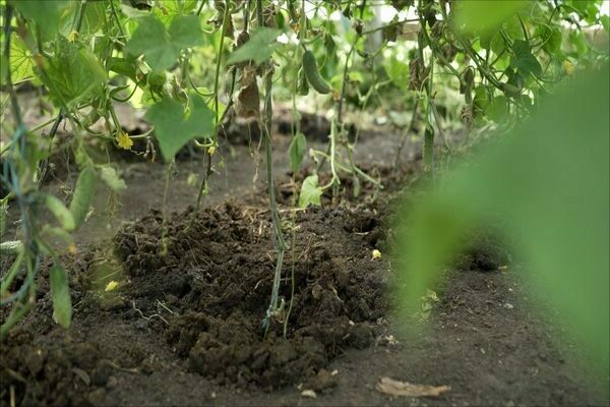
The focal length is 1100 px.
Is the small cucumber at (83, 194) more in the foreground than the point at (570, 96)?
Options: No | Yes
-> No
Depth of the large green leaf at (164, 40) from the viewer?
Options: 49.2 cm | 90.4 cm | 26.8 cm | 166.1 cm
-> 166.1 cm
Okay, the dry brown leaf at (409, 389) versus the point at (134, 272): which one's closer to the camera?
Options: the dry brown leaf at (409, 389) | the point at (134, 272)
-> the dry brown leaf at (409, 389)
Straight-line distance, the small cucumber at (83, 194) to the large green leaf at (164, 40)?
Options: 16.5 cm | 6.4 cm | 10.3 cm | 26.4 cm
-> 26.4 cm
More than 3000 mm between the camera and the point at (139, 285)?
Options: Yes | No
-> No
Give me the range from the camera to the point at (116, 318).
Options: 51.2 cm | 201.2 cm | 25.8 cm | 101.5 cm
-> 201.2 cm
